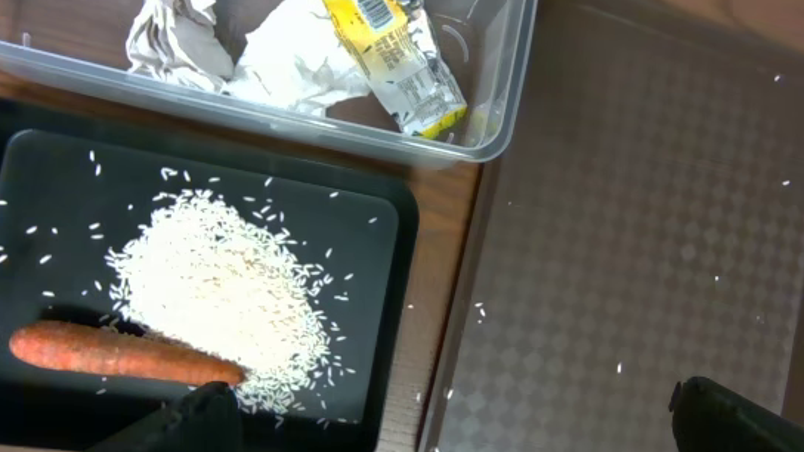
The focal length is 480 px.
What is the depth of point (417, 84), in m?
0.33
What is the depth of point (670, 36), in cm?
38.1
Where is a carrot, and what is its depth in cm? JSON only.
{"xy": [62, 346], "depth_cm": 28.2}
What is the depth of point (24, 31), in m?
0.30
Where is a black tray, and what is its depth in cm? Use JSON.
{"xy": [43, 411], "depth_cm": 29.5}
